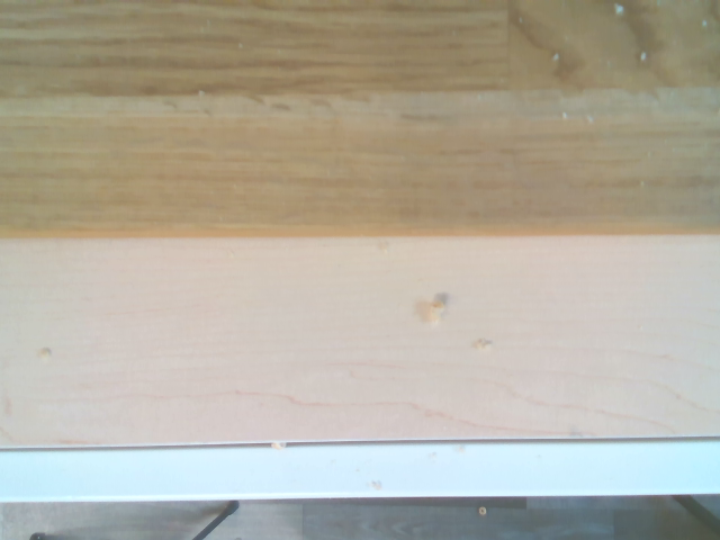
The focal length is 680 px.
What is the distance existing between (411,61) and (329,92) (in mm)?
33

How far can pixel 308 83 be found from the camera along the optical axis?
0.256 metres

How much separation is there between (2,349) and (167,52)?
5.10 inches

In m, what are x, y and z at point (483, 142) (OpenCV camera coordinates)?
(0.045, -0.045, 0.255)

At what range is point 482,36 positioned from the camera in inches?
10.04

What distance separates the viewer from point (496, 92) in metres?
0.255

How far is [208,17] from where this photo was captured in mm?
257

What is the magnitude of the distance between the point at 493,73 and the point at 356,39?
5.3cm

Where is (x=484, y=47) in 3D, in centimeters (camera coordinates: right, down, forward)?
(4.6, -8.0, 25.5)

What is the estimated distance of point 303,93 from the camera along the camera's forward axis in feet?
0.841

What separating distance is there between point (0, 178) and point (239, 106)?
0.303 feet

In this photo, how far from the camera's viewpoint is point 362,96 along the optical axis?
0.256 m

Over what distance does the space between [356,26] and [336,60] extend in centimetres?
1.4

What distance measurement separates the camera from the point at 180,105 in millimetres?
256

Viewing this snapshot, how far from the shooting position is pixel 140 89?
0.257m

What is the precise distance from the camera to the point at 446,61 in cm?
25.6

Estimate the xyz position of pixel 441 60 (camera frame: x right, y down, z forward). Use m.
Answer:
(0.030, -0.076, 0.256)
